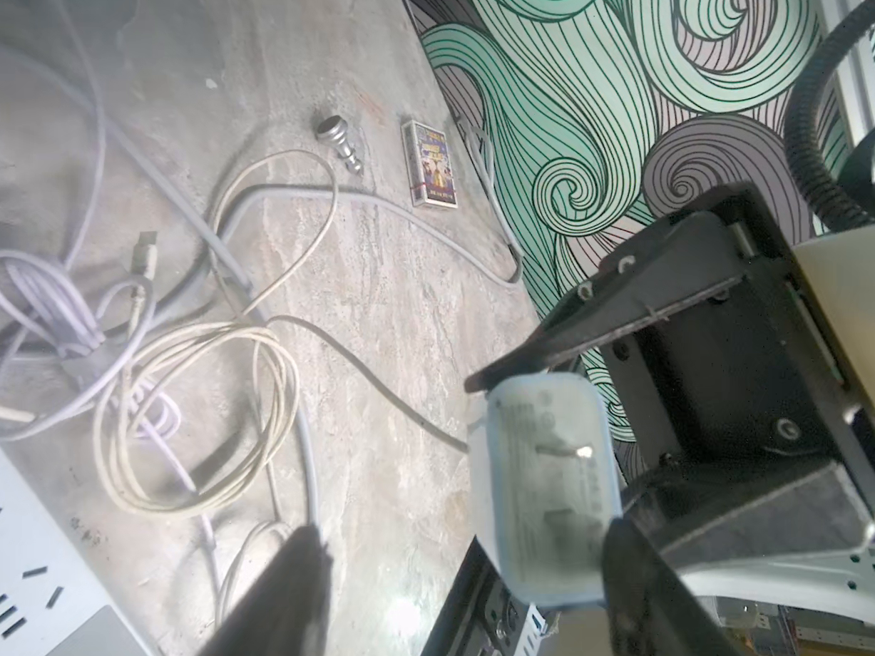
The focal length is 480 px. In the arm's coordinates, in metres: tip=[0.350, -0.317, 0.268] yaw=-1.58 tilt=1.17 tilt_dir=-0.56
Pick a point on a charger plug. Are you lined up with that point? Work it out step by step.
Charger plug: pixel (541, 490)
Spot straight below the gripper: (65, 517)
Error right in the picture: about 0.013 m
Error up in the picture: about 0.008 m
Picture right, in the arm's axes = (cos(yaw), sin(yaw)) = (cos(-1.58), sin(-1.58)) = (-0.009, -1.000)
Picture up, in the arm's axes = (-sin(yaw), cos(yaw)) = (1.000, -0.009)
Move = error right * picture right + error up * picture up = 0.013 * (-0.009, -1.000) + 0.008 * (1.000, -0.009) = (0.008, -0.013) m
Target = tip + move = (0.350, -0.317) + (0.008, -0.013) = (0.358, -0.330) m
Length of the move = sqrt(0.008^2 + (-0.013)^2) = 0.015 m
Lined up (within 0.02 m)? 0.015 < 0.02, so yes
